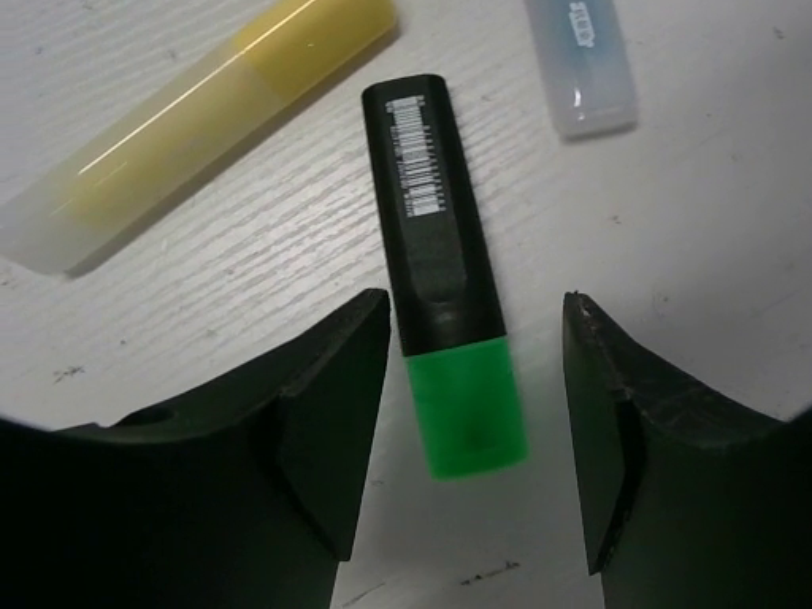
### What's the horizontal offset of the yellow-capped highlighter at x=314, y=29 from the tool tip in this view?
left: 1.7 inches

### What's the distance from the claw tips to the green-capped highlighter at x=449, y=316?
~0.4 inches

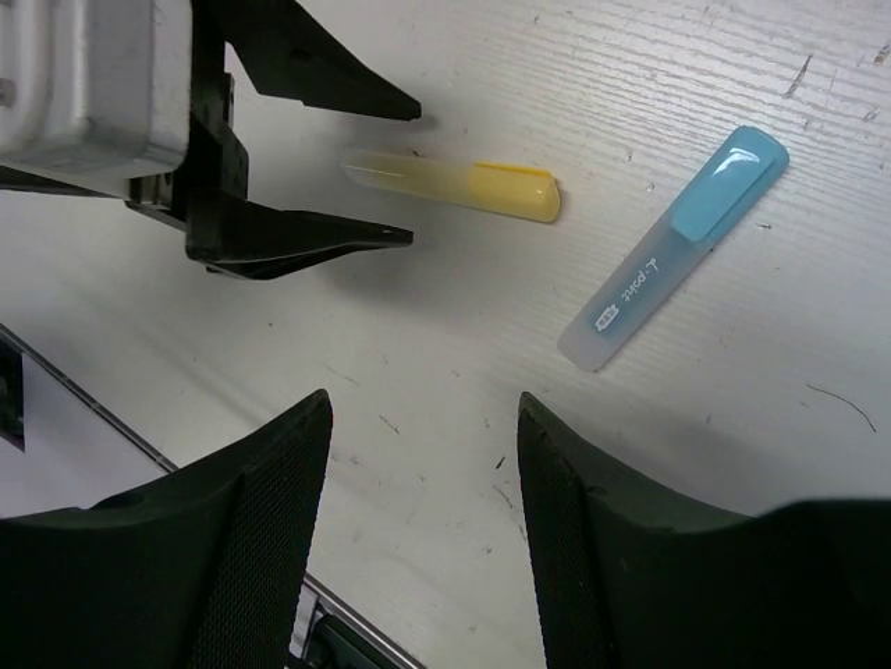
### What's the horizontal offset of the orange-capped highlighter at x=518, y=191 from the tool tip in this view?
right: 1.5 inches

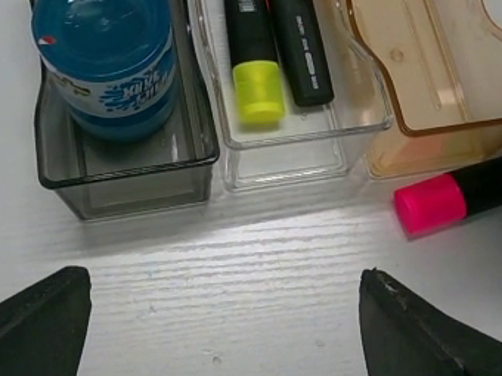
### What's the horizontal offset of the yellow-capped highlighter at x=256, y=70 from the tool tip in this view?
right: 0.5 inches

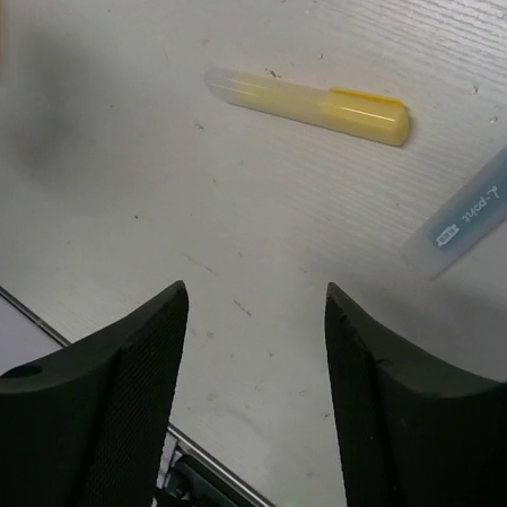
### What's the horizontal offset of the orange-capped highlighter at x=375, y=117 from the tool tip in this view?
right: 2.2 inches

